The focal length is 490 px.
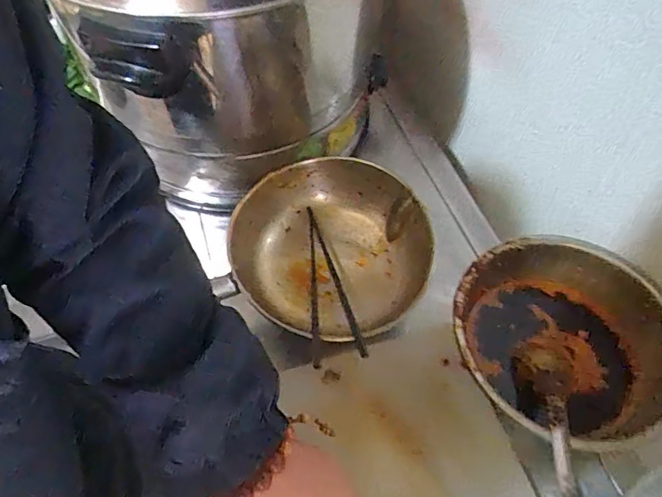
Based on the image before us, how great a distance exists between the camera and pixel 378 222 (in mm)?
619

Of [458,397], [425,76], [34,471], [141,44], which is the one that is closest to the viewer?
[34,471]

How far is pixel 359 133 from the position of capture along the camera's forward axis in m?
0.696

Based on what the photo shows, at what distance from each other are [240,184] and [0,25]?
1.317 feet

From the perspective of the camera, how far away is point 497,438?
48.1cm

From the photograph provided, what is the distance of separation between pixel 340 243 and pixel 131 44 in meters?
0.321

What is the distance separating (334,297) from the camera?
1.945ft

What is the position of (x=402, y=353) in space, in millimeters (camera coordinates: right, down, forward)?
(79, 116, 542)

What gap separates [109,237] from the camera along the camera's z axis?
319mm

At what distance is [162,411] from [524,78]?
69.1cm

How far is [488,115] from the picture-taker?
2.667 ft

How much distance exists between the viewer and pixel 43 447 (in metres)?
0.275

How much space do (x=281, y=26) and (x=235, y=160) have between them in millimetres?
167

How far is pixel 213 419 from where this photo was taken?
1.094 ft

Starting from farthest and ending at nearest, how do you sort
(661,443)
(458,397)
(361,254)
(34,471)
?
(361,254) > (458,397) > (661,443) > (34,471)

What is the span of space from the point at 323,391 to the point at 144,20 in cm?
39.3

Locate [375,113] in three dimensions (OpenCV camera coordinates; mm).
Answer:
(70, -213, 780)

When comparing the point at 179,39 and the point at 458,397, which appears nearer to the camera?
the point at 179,39

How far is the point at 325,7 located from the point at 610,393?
1.672 ft

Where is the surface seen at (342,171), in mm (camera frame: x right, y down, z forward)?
(14, -97, 621)

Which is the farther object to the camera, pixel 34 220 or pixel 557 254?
pixel 557 254

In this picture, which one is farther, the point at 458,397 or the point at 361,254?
the point at 361,254

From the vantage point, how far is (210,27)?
1.475 feet
